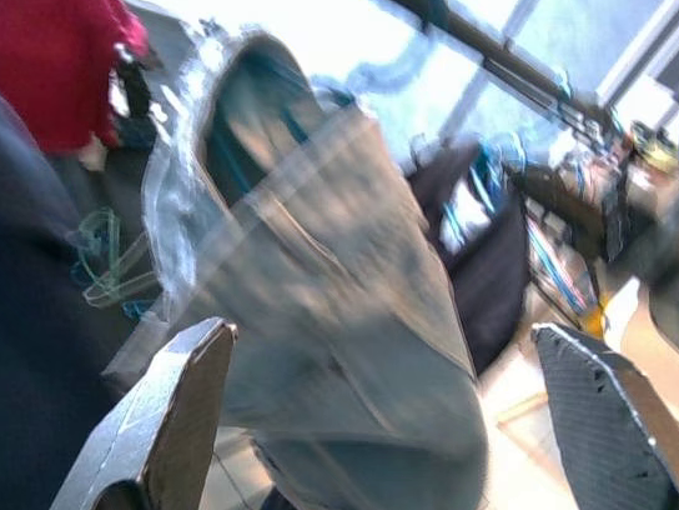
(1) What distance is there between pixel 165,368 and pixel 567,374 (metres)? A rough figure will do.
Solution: Somewhere around 0.07 metres.
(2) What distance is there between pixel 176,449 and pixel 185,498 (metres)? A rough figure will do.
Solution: Somewhere around 0.01 metres.
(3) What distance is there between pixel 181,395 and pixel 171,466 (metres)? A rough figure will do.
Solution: Somewhere around 0.01 metres.
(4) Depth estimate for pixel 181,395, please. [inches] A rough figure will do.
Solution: Roughly 3 inches.
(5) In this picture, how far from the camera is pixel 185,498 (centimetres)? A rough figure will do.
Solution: 8 centimetres, roughly.
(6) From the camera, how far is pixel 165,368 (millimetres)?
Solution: Around 83 millimetres.
